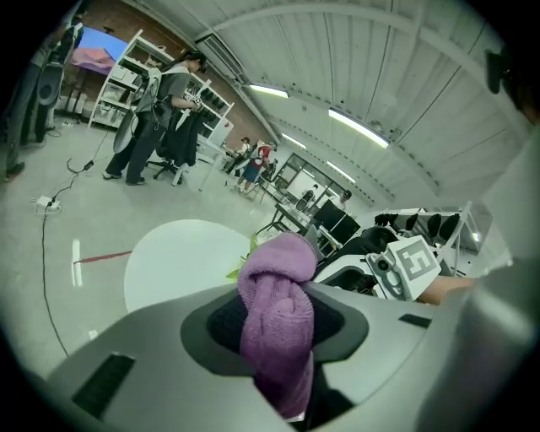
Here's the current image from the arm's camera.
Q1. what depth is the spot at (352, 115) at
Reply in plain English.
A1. Looking through the camera, the spot at (352, 115) is about 1.82 meters away.

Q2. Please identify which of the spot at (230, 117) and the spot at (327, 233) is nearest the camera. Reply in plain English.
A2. Weighing the spot at (230, 117) against the spot at (327, 233) for camera distance, the nearer is the spot at (327, 233).

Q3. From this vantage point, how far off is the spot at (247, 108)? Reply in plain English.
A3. The spot at (247, 108) sits 3.64 meters from the camera.

